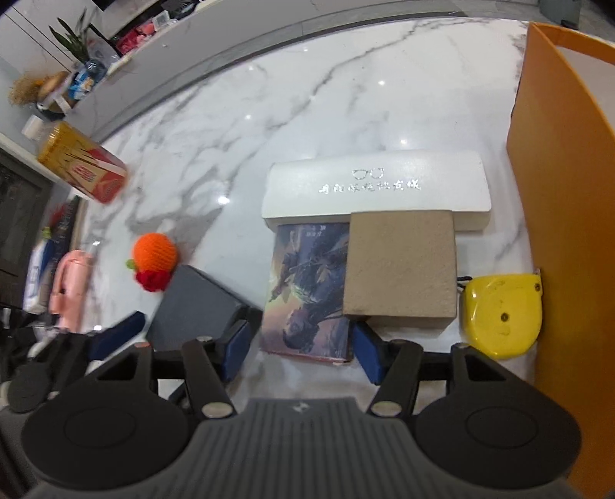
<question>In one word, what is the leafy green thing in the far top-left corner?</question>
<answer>Plant</answer>
<question>Relative to the point at pixel (308, 288), how far back does the spot at (235, 282) sit in centimetres?</question>
<answer>5.4 centimeters</answer>
<question>Report the depth value at the brown carton at pixel (400, 265). Use centimetres.</question>
<answer>14.0 centimeters</answer>
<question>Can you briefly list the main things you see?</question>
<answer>Several boxes, a small yellow object, an orange-and-red round item, a yellow-and-red container, an orange bin</answer>
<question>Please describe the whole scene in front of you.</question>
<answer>Your black gripper is over a white marble-patterned surface with a cluster of white, brown and dark boxes. A small yellow object sits beside the boxes, next to an orange bin on the right. On the left are a dark box, an orange-and-red round item, a yellow-and-red container and some blurry clutter, with a plant in the far corner.</answer>
<question>Does the camera see the spot at (322, 206) at a greater distance than the orange bin at pixel (546, 192)?</question>
<answer>Yes</answer>
<question>Given the spot at (283, 242) and the yellow tape measure at pixel (500, 311), return the one closer to the camera.</question>
<answer>The yellow tape measure at pixel (500, 311)</answer>
